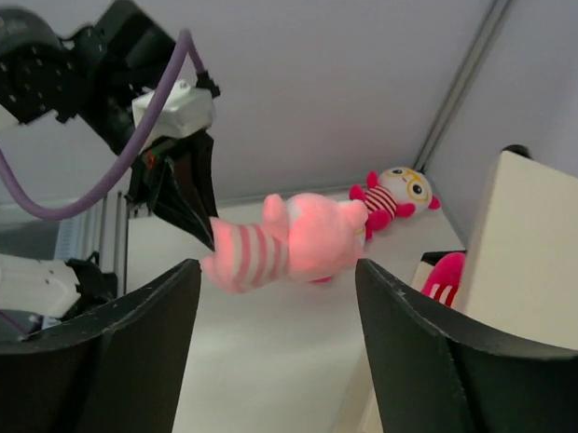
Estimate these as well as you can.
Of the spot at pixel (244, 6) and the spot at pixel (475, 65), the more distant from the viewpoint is the spot at pixel (475, 65).
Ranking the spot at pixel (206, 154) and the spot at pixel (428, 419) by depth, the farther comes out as the spot at pixel (206, 154).
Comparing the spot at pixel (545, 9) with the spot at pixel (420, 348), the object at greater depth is the spot at pixel (545, 9).
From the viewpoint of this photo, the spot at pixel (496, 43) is 67.5 centimeters away.
